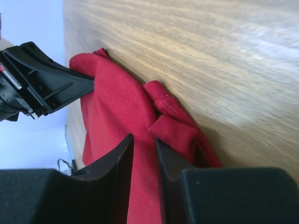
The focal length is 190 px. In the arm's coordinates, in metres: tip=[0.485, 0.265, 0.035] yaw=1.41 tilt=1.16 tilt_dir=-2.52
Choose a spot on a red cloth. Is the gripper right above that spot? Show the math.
Red cloth: at (112, 107)
Going straight down, the gripper lands at: (148, 136)
Gap right in the image: about -0.065 m
Gap up in the image: about 0.018 m
Image right, in the arm's axes = (cos(yaw), sin(yaw)) = (cos(1.41), sin(1.41)) = (0.160, 0.987)
Image up, in the arm's axes = (-sin(yaw), cos(yaw)) = (-0.987, 0.160)
Move = gap right * image right + gap up * image up = -0.065 * (0.160, 0.987) + 0.018 * (-0.987, 0.160) = (-0.028, -0.061) m
Target = tip + move = (0.485, 0.265) + (-0.028, -0.061) = (0.457, 0.204) m
Distance to move = sqrt((-0.028)^2 + (-0.061)^2) = 0.067 m
Lined up (within 0.02 m)? 0.067 >= 0.02, so no
